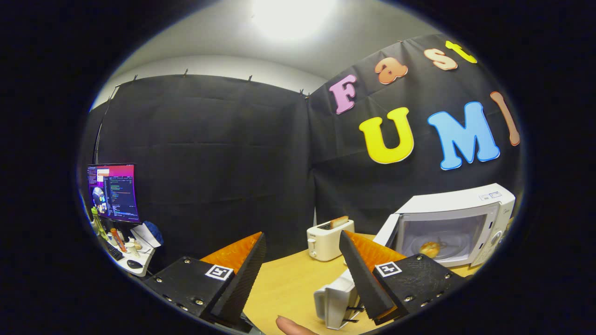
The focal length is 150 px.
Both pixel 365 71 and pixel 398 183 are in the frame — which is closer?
pixel 398 183

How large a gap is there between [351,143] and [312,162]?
367 mm

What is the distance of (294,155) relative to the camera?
1057 millimetres

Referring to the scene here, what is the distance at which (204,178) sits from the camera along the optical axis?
0.700 m

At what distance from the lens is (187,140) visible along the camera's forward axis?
0.664 meters

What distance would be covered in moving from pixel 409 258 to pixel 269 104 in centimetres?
119.7

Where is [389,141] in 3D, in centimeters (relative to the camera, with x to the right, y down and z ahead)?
(44.1, -18.9, 67.5)

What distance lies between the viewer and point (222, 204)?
735 millimetres

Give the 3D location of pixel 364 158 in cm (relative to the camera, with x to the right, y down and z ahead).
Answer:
(34.9, -9.7, 80.2)

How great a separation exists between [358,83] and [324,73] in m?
1.783

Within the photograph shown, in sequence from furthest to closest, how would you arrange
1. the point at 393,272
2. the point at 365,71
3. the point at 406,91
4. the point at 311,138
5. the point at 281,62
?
the point at 281,62 > the point at 311,138 > the point at 365,71 > the point at 406,91 > the point at 393,272

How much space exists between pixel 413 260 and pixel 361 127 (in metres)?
0.889

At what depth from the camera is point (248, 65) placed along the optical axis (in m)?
1.356

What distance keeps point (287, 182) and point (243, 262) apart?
2.971ft

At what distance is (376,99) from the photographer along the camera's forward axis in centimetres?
71.1

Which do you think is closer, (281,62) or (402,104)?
(402,104)

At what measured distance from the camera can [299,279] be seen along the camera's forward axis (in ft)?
1.314

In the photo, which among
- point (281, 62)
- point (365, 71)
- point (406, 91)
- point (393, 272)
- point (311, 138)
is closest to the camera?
point (393, 272)

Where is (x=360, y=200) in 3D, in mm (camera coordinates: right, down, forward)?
(332, 177, 825)

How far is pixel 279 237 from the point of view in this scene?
88.0cm

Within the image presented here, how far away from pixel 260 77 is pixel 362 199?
1.794 meters

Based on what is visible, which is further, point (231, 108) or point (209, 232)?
point (231, 108)

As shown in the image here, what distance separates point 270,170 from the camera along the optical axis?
0.935 meters
